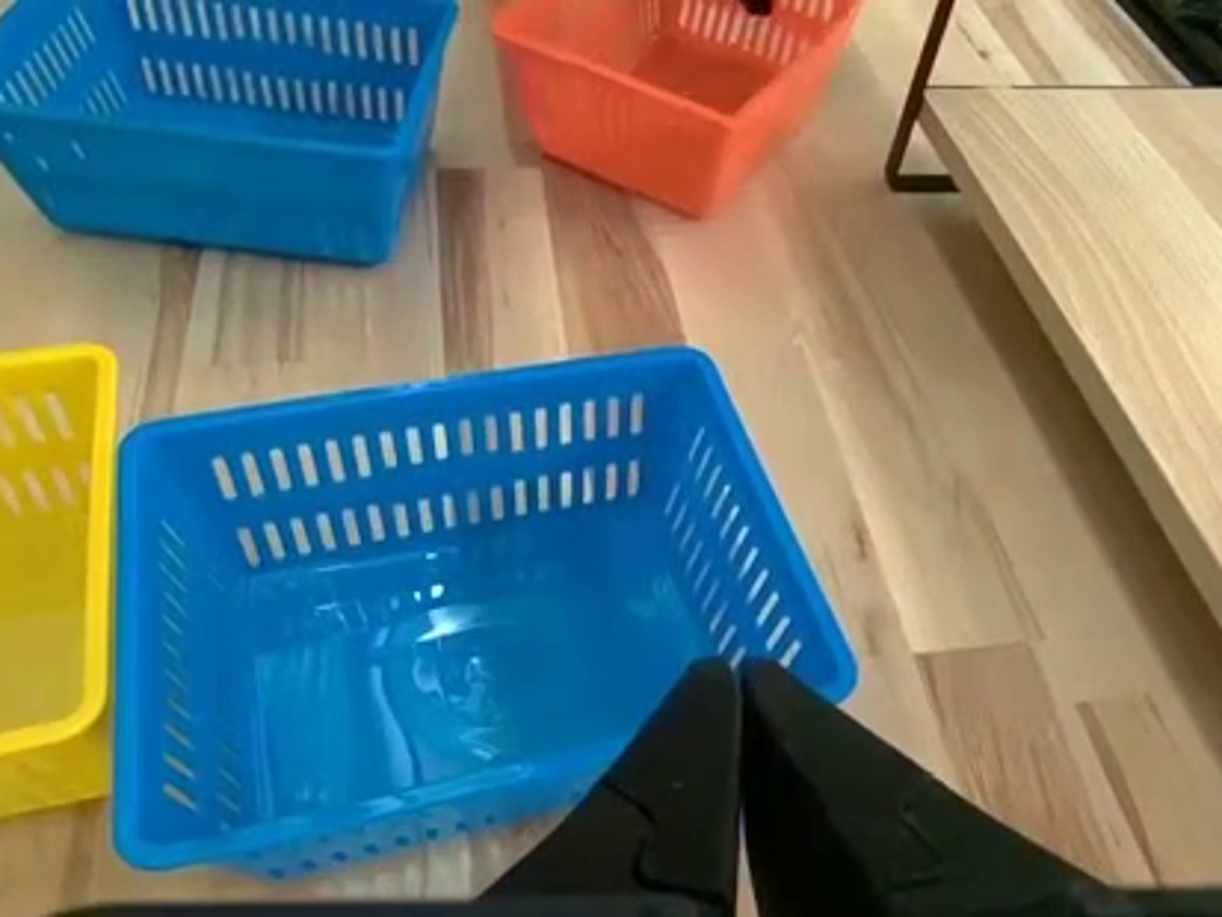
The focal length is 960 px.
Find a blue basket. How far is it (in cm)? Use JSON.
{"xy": [442, 563], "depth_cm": 28.8}
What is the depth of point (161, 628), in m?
0.218
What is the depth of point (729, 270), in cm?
38.5
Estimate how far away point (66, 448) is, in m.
0.267
